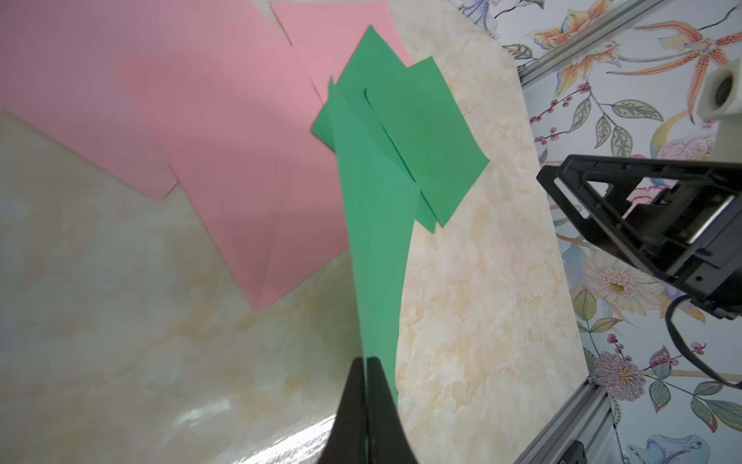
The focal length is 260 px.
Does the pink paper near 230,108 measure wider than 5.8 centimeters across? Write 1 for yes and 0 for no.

1

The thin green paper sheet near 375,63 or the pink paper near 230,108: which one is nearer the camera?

The pink paper.

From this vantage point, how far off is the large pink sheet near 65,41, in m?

Roughly 0.160 meters.

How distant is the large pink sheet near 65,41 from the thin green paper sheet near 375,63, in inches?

Roughly 10.7 inches.

